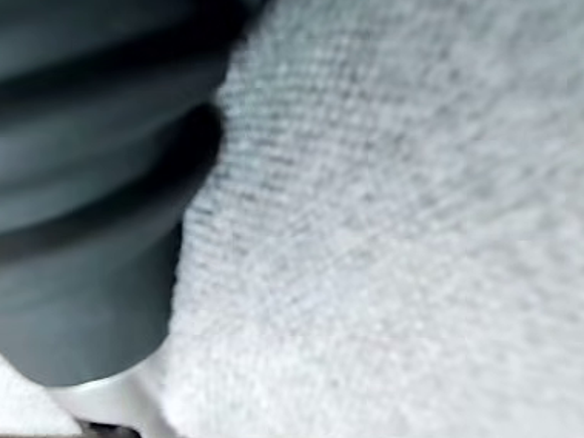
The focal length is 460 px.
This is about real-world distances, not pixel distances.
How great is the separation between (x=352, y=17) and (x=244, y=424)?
6.2cm

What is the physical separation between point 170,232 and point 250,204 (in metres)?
0.013

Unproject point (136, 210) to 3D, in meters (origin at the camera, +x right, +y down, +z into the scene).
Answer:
(-0.020, -0.001, 0.059)

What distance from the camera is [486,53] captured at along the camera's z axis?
52mm

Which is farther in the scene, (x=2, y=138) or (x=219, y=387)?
(x=219, y=387)

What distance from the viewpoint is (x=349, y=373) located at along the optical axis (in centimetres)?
6.6

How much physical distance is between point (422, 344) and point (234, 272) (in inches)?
1.09

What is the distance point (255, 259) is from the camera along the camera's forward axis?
0.067 meters

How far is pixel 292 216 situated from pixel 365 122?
0.016 metres

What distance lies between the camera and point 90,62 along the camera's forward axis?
48 millimetres

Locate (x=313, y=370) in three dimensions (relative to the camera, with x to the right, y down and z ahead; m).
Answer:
(0.003, 0.022, 0.067)

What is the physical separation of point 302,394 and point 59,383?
0.038 meters

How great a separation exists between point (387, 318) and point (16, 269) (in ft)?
0.153

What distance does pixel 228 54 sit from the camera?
63mm

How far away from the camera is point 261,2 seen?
2.35 inches

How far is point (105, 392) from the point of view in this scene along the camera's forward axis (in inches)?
3.06

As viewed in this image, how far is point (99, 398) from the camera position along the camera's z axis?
79 millimetres

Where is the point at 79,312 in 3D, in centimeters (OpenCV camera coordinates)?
(-3.0, 1.3, 6.4)

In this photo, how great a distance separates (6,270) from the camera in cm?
5.4

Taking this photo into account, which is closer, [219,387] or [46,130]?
[46,130]
